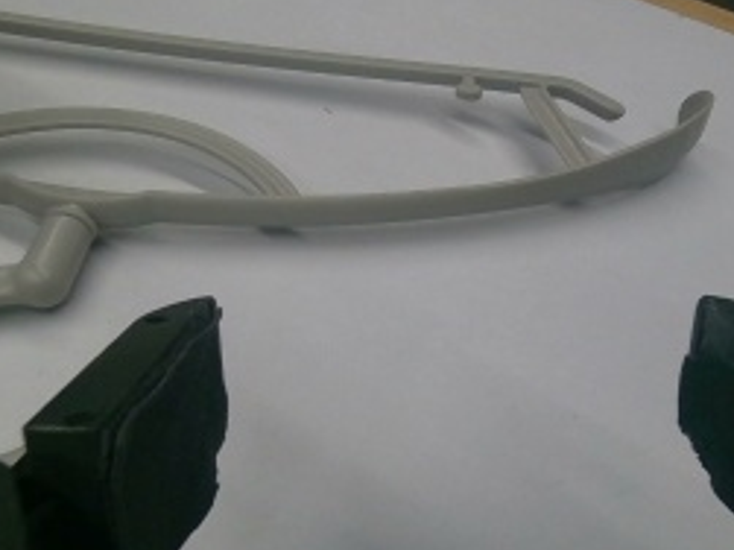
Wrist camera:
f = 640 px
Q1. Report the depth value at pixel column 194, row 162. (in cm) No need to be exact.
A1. 22 centimetres

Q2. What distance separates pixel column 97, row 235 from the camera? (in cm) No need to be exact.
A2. 19 centimetres

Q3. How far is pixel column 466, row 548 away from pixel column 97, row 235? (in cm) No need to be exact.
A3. 13 centimetres

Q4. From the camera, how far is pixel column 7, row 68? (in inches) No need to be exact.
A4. 10 inches

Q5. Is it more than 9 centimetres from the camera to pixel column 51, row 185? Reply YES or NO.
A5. YES

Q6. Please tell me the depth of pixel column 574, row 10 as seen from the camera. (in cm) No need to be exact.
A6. 35 centimetres

